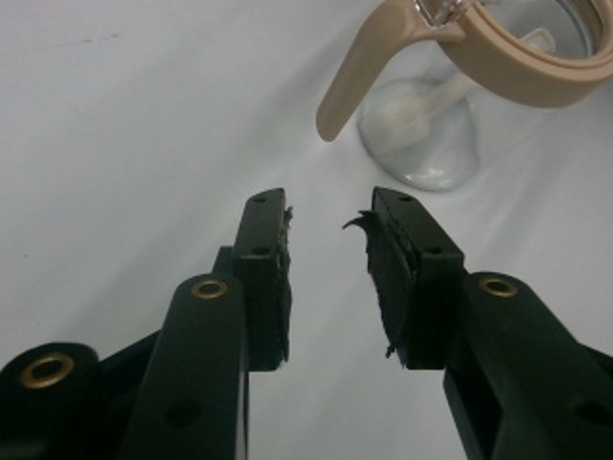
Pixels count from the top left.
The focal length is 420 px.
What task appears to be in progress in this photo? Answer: The gripper appears to be approaching the clear object, possibly to grasp it by its handle.
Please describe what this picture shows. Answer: A dark two-fingered gripper with worn pads is held open above a white surface, near a transparent object with a beige rim and handle.
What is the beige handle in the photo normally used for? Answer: It is normally used for holding or lifting the object to which it is attached.
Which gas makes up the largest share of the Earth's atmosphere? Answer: Nitrogen
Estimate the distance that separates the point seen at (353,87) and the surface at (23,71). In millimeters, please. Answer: 157
